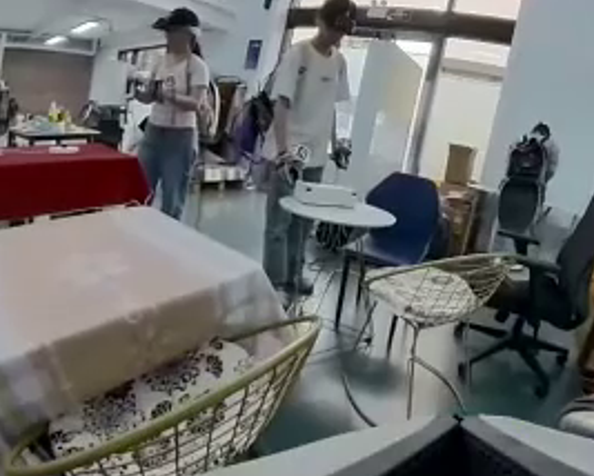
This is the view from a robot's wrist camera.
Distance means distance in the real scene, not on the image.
[INFO] distance from point 503,70 to point 199,181: 3.90 metres.
[INFO] chair in frame: Yes.
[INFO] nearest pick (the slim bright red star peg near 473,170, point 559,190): No slim bright red star peg visible.
[INFO] point 205,159 z-depth: 4.92 metres.
